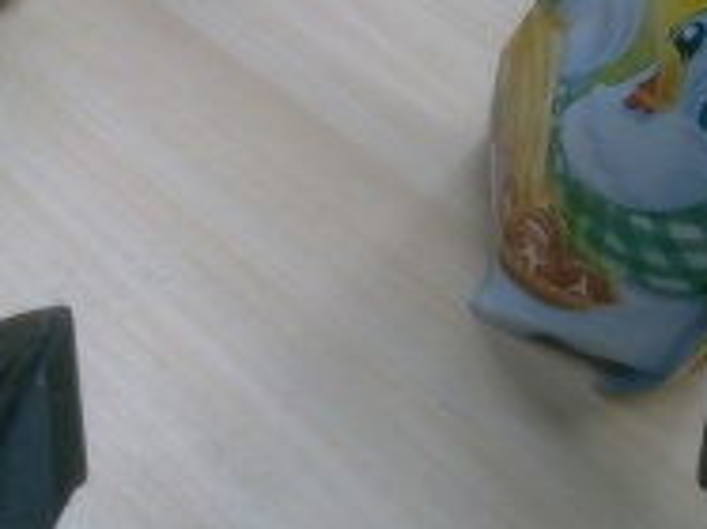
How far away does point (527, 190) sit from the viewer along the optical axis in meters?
0.175

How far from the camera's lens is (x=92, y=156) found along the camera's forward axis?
0.212 m

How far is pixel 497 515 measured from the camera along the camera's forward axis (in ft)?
0.550

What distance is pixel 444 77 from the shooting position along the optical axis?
264 millimetres

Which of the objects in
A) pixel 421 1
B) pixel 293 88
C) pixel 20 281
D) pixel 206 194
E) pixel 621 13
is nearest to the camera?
pixel 621 13

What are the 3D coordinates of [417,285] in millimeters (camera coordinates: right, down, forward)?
(16, 5, 205)

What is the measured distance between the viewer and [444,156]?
0.782ft

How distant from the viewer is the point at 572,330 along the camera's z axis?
178 millimetres

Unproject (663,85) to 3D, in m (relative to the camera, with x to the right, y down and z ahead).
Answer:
(0.051, -0.029, 0.138)

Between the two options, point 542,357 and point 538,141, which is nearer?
point 538,141

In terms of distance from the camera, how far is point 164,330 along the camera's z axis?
0.181 meters

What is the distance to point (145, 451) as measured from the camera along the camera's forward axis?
0.162 meters

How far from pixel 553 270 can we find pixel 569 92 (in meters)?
0.036

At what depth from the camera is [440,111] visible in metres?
0.252

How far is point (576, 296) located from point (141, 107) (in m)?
0.129

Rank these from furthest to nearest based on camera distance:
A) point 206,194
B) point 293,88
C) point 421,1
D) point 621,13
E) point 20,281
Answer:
point 421,1
point 293,88
point 206,194
point 20,281
point 621,13

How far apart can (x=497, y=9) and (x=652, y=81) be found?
168mm

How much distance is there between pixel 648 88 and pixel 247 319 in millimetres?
97

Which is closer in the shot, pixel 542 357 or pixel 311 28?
pixel 542 357

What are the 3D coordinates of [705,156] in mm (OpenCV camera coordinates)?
(57, -17, 136)

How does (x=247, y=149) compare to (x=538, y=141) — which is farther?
(x=247, y=149)

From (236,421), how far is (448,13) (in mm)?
178

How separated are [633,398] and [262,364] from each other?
0.287 ft
